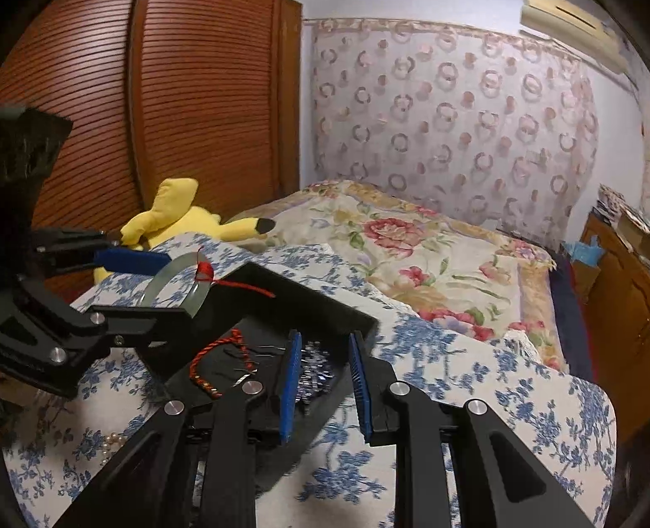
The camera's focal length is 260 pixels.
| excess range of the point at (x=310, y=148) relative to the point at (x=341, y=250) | 1.246 metres. |
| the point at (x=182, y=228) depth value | 0.589 metres. |
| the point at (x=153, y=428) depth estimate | 0.051 metres. |
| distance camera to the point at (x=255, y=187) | 1.182 metres. |
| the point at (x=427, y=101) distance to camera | 1.469 metres. |
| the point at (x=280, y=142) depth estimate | 1.206 metres. |
